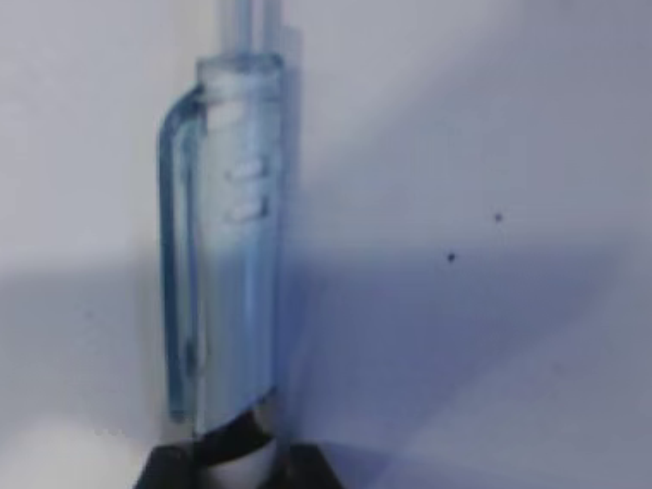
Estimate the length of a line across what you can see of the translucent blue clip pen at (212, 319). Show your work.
True size ≈ 1.4 cm
Edge pixels: (165, 319), (273, 319)
Size in pixels = 273 − 165 = 108 px
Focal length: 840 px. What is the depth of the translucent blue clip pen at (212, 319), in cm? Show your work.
Distance = focal length × true size ÷ size in pixels = 840 × 1.4 ÷ 108 = 10.9 cm
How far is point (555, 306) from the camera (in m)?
0.110
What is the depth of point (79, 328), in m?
0.117
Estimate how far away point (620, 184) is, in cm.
10.5
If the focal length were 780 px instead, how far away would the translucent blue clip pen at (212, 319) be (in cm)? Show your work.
Distance = focal length × true size ÷ size in pixels = 780 × 1.4 ÷ 108 = 10.1 cm
